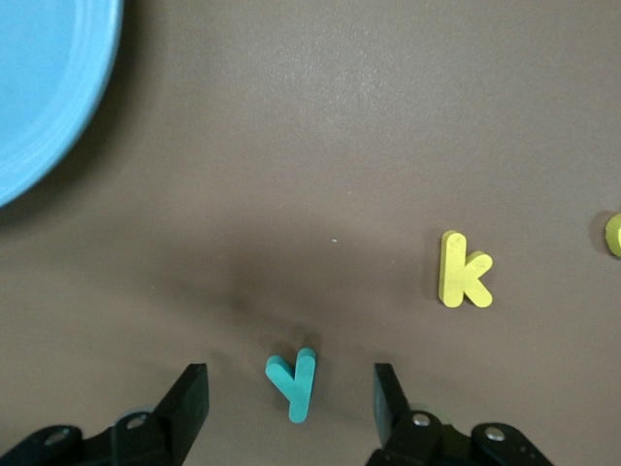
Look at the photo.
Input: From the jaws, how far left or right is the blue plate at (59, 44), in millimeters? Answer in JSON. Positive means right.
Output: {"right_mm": -88}
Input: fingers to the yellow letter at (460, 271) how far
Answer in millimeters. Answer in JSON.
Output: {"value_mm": 88}
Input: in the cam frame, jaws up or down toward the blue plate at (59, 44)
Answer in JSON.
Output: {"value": "up"}
